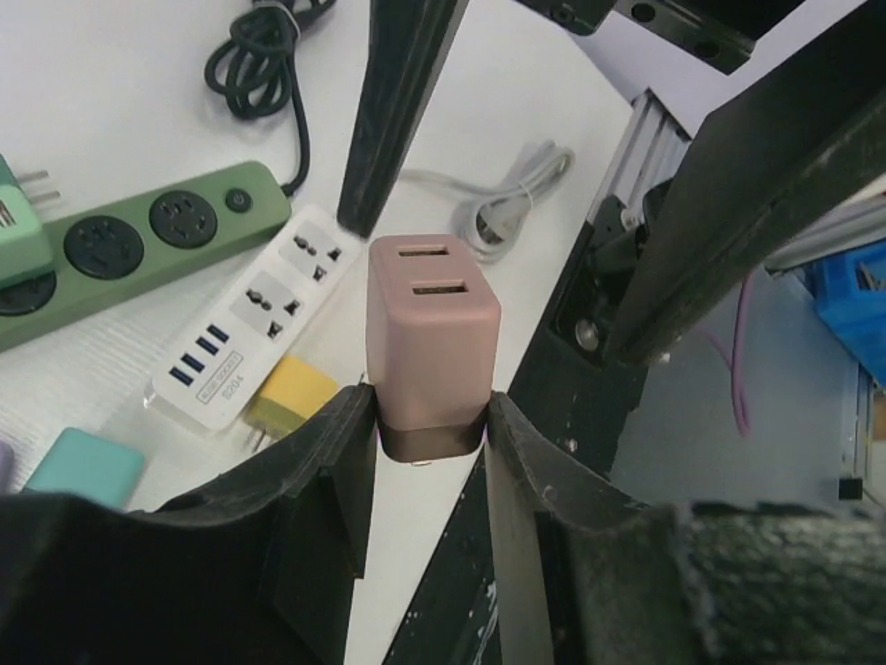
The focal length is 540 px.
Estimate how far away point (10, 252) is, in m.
0.23
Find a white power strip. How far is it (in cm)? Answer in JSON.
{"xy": [216, 366], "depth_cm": 30.4}
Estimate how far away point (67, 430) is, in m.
0.26
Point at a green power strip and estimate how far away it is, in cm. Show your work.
Pixel: (118, 250)
Edge pixels: (114, 204), (149, 288)
Size in the image = sqrt((149 - 114)**2 + (288 - 204)**2) = 91 px
Real size ~ 4.9 cm
Distance = focal length * real size / size in the image = 540 * 4.9 / 91 = 29.1 cm
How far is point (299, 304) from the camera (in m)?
0.34
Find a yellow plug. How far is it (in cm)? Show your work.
Pixel: (296, 388)
Edge pixels: (268, 432), (314, 368)
Size in the image = sqrt((314 - 268)**2 + (432 - 368)**2) = 79 px
Real size ~ 4.7 cm
Distance = focal length * real size / size in the image = 540 * 4.7 / 79 = 32.1 cm
